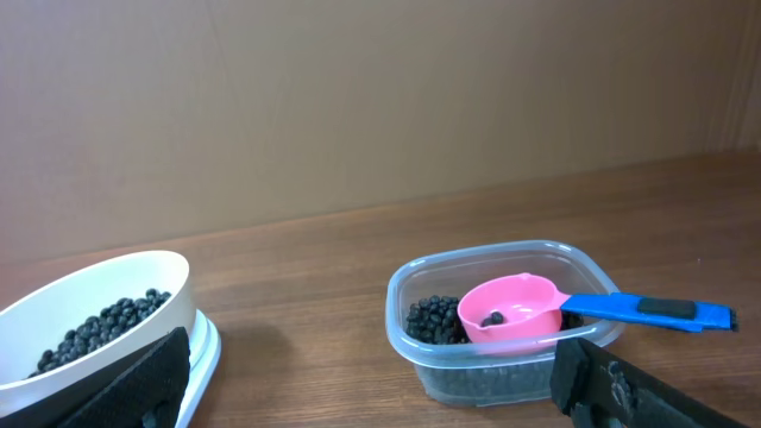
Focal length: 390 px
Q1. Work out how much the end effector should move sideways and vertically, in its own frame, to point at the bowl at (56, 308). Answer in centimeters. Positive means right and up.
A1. (-30.2, -15.9)

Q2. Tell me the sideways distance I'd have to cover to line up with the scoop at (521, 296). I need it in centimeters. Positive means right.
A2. 11.6

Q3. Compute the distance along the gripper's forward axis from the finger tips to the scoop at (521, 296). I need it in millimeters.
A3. 185

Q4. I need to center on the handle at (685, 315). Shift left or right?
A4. right

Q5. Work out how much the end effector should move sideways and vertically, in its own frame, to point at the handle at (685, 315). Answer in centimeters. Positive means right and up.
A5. (16.7, -6.5)

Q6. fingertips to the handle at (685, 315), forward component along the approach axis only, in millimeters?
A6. 95

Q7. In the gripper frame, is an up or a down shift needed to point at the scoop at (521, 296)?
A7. down

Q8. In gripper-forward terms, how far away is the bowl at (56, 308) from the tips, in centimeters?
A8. 21.5

